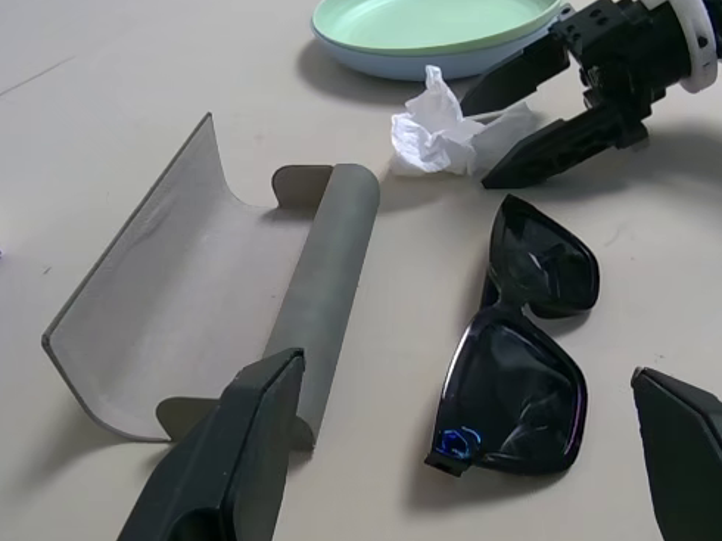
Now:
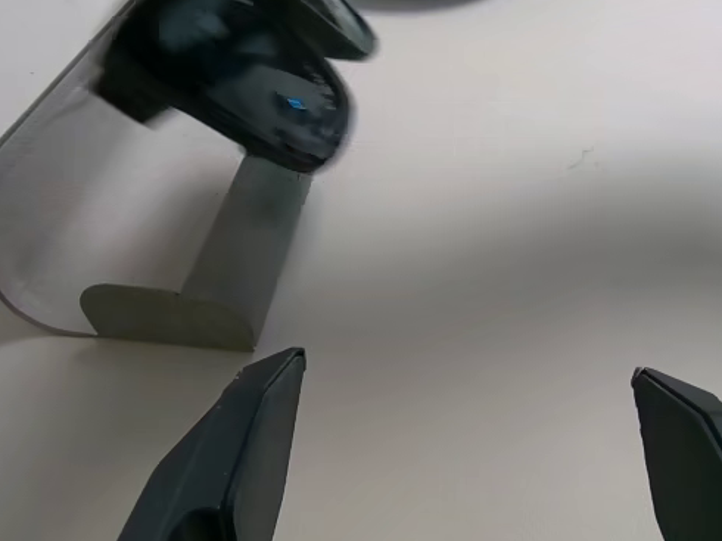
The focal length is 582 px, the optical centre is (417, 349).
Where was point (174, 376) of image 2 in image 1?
hidden
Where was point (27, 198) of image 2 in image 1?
[109, 321]
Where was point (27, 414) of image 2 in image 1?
[110, 521]
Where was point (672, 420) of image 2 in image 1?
on the gripper
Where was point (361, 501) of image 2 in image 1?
out of view
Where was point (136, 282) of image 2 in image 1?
[204, 387]
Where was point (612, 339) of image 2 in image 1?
hidden
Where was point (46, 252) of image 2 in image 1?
[125, 366]
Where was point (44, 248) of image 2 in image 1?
[124, 362]
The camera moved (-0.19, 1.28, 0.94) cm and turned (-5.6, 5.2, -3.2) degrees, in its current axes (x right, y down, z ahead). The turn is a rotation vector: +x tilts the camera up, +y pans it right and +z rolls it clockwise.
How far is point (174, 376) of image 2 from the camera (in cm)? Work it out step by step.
Match in image 1: hidden, so can't triangulate
Depth: about 19.8 cm
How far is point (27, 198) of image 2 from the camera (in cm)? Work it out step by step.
Match in image 1: (109, 321)
Lens distortion: small
Without the rotation = (109, 321) rotated by (5.6, -5.2, 3.2) degrees = (38, 240)
Shift in y = 240 - 198 = 42 px
Pixels from centre = 240 - 349 = -109 px
Depth = (focal length * move down - pixels from centre * move ahead) / shift = (582 * 1.28 - (-109) * 0.94) / 42 = (744.96 - (-102.46)) / 42 = 847.42 / 42 = 20.2 cm
